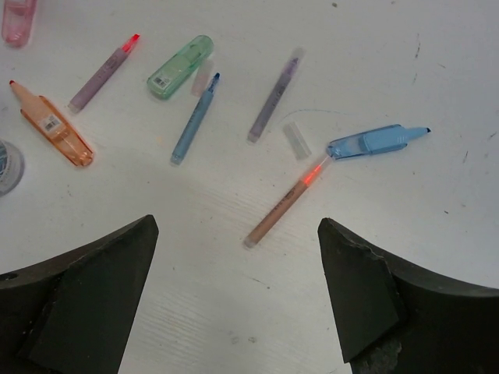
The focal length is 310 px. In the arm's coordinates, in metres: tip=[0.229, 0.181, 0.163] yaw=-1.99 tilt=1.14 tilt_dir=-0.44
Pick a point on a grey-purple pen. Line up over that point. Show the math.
Grey-purple pen: at (96, 82)
Going straight down, the gripper lands at: (234, 246)
Offset right in the picture ~ -0.145 m
Offset up in the picture ~ 0.160 m
Picture right, in the arm's axes = (cos(yaw), sin(yaw)) = (cos(-1.99), sin(-1.99)) = (-0.407, -0.913)
Picture up, in the arm's axes = (-sin(yaw), cos(yaw)) = (0.913, -0.407)
Move = offset right * picture right + offset up * picture up = -0.145 * (-0.407, -0.913) + 0.160 * (0.913, -0.407) = (0.205, 0.067) m
Goal = tip + move = (0.229, 0.181) + (0.205, 0.067) = (0.434, 0.248) m
Length of the move = sqrt(0.205**2 + 0.067**2) = 0.216 m
Lined up before the move (within 0.02 m)? 0.216 >= 0.02, so no
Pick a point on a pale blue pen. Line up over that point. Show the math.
Pale blue pen: at (181, 149)
Going straight down, the gripper lands at: (234, 246)
Offset right in the picture ~ -0.055 m
Offset up in the picture ~ 0.092 m
Picture right, in the arm's axes = (cos(yaw), sin(yaw)) = (cos(-1.99), sin(-1.99)) = (-0.407, -0.913)
Picture up, in the arm's axes = (-sin(yaw), cos(yaw)) = (0.913, -0.407)
Move = offset right * picture right + offset up * picture up = -0.055 * (-0.407, -0.913) + 0.092 * (0.913, -0.407) = (0.106, 0.013) m
Goal = tip + move = (0.229, 0.181) + (0.106, 0.013) = (0.335, 0.194) m
Length of the move = sqrt(0.106**2 + 0.013**2) = 0.107 m
Lined up before the move (within 0.02 m)? 0.107 >= 0.02, so no
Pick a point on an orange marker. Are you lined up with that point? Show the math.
Orange marker: at (39, 111)
Going straight down, the gripper lands at: (234, 246)
Offset right in the picture ~ -0.192 m
Offset up in the picture ~ 0.124 m
Picture right, in the arm's axes = (cos(yaw), sin(yaw)) = (cos(-1.99), sin(-1.99)) = (-0.407, -0.913)
Picture up, in the arm's axes = (-sin(yaw), cos(yaw)) = (0.913, -0.407)
Move = offset right * picture right + offset up * picture up = -0.192 * (-0.407, -0.913) + 0.124 * (0.913, -0.407) = (0.191, 0.125) m
Goal = tip + move = (0.229, 0.181) + (0.191, 0.125) = (0.420, 0.306) m
Length of the move = sqrt(0.191**2 + 0.125**2) = 0.228 m
Lined up (within 0.02 m)? 0.228 >= 0.02, so no
